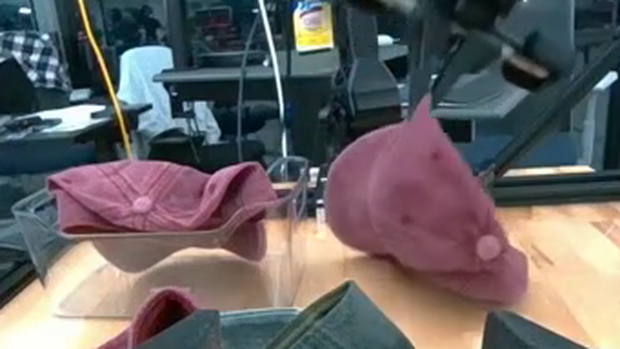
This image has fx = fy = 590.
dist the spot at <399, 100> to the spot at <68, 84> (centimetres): 350.2
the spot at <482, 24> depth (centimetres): 46.9
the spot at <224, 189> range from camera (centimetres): 48.5
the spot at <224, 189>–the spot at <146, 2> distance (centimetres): 349.7
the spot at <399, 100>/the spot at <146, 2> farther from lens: spot at <146, 2>
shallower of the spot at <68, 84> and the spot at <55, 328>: spot at <55, 328>
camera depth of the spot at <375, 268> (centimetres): 61.2
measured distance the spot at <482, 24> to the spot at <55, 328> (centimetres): 45.7
